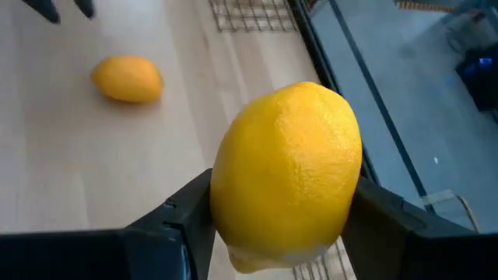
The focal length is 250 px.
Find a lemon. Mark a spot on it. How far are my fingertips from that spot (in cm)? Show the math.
Where the fingertips would meet: at (272, 182), depth: about 10.9 cm
Lemon: at (284, 179), depth: about 7.4 cm
Forward = object depth - fingertip depth = 7.4 - 10.9 = -3.5 cm
Right of the fingertips: about 0.0 cm
Down from the fingertips: about -0.7 cm
Total distance = sqrt(forward^2 + right^2 + down^2) = sqrt((-3.5)^2 + 0.0^2 + (-0.7)^2) = 3.6 cm
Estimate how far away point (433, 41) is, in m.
2.322
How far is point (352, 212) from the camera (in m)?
0.083
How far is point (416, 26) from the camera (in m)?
2.322
